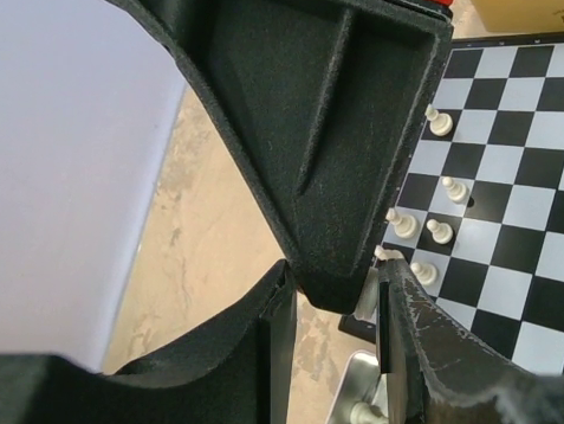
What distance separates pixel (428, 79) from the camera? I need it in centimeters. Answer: 11.6 centimeters
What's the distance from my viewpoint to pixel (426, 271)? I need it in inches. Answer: 14.4 inches
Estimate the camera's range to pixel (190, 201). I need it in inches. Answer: 25.6 inches
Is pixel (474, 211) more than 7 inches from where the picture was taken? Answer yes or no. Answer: yes
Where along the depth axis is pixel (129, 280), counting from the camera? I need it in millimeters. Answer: 666 millimeters
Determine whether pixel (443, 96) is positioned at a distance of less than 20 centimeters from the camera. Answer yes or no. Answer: no
